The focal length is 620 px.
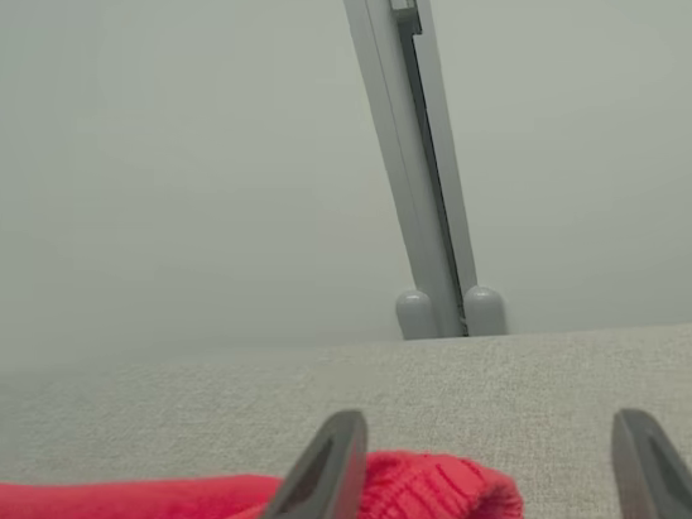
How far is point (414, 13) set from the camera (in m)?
0.550

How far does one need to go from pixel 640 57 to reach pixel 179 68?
399 millimetres

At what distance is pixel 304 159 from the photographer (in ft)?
2.064

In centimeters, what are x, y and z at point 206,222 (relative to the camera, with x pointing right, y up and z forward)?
(-13.8, 3.4, 69.4)

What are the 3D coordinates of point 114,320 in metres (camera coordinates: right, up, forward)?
(-0.266, -0.075, 0.792)

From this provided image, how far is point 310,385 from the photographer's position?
0.298 m

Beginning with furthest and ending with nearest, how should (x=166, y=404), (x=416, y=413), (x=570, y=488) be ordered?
(x=166, y=404), (x=416, y=413), (x=570, y=488)

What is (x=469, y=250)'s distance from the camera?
61.3cm

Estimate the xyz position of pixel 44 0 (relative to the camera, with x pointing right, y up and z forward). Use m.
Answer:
(-0.255, 0.220, 0.644)

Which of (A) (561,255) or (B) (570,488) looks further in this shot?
(A) (561,255)

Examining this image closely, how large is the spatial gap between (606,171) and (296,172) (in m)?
0.290

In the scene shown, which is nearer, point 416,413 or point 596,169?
point 416,413

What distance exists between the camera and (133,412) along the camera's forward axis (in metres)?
0.312

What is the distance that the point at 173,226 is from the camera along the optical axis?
70.8cm

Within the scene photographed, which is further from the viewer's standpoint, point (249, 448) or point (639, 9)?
point (639, 9)

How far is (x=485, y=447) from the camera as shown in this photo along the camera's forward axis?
8.34 inches

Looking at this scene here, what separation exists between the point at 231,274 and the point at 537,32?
392 mm

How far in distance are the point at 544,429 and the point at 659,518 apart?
149 mm

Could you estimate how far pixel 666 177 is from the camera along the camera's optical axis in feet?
1.696

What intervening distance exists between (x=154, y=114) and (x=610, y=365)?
1.739 ft

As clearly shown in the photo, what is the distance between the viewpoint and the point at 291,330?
0.721m

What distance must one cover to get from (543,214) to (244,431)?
1.294ft

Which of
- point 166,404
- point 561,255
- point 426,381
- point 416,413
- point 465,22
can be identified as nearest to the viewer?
point 416,413
